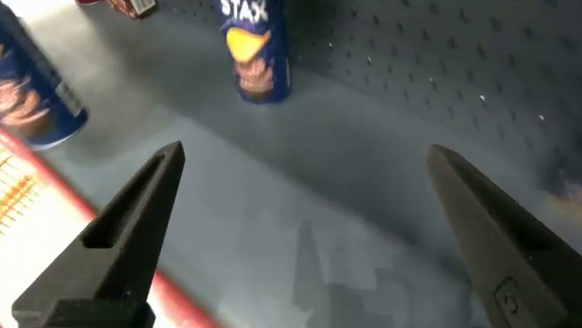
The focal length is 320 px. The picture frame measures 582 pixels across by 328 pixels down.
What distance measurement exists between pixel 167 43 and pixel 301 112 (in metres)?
0.256

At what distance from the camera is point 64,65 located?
466mm

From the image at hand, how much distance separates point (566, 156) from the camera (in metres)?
0.278

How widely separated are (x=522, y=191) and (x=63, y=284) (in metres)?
0.347

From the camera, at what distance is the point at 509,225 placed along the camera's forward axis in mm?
86

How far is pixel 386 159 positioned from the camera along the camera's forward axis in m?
0.327

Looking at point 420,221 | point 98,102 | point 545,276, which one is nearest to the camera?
point 545,276

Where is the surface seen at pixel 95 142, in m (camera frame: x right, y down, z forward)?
(-0.239, -0.027, 0.381)

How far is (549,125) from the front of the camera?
276mm

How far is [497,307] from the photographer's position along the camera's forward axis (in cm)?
8.4

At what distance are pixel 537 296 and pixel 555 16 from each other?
24.5 cm

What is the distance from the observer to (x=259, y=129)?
0.368m

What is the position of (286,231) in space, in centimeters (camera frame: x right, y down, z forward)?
(-0.5, 6.2, 29.2)

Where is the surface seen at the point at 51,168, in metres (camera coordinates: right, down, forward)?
(-0.282, 0.005, 0.365)

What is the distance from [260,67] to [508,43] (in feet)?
0.726

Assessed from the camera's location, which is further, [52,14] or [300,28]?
[52,14]

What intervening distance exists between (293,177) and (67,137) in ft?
0.747

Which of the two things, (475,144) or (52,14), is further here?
(52,14)

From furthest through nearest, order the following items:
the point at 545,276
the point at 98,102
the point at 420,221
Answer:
the point at 98,102 → the point at 420,221 → the point at 545,276

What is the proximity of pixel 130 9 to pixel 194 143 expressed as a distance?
0.298 m

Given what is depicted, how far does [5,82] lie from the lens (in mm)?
252

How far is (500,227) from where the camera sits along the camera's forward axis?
0.270ft

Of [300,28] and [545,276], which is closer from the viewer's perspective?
[545,276]
